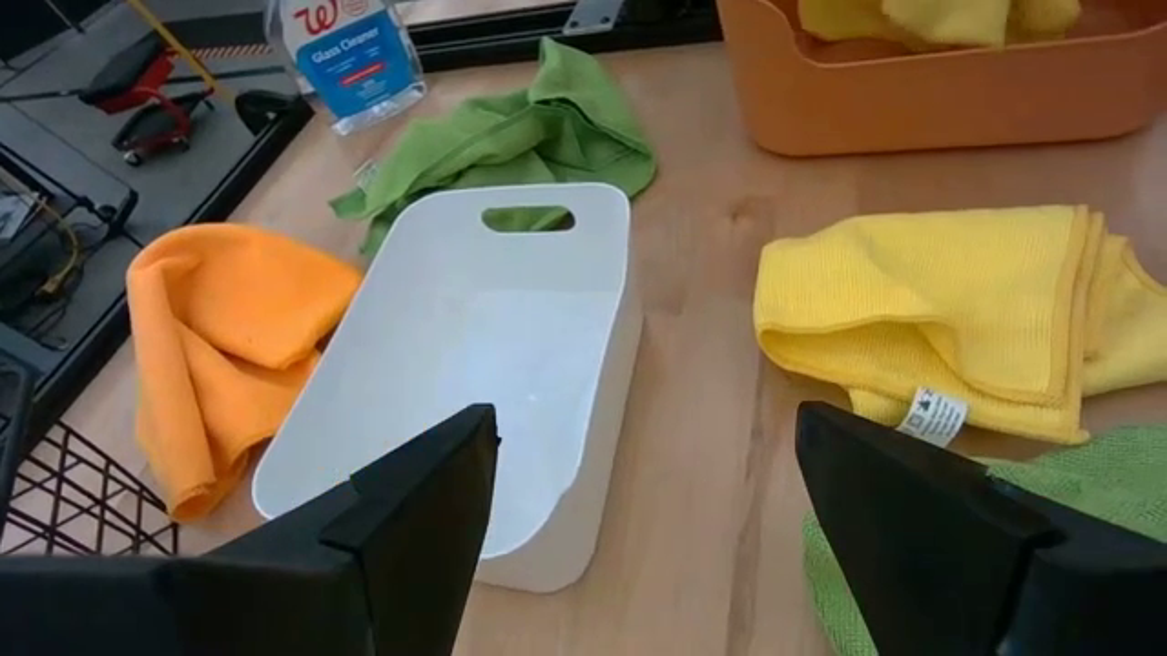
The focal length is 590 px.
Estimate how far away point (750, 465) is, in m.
0.28
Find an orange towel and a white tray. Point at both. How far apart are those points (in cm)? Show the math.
Orange towel: pixel (217, 347), depth ≈ 38.9 cm
White tray: pixel (478, 372), depth ≈ 35.7 cm
Offset in the image plane ≈ 18.0 cm
Depth offset = 38.9 - 35.7 = 3.2 cm
Distance = sqrt(offset in the image plane^2 + depth offset^2) = sqrt(18.0^2 + 3.2^2) = 18.3 cm
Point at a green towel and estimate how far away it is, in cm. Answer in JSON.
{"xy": [511, 135], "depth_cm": 41.5}
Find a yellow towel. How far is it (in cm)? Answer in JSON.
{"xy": [930, 328], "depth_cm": 26.7}
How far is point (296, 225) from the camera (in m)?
0.52
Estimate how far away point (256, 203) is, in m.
0.56
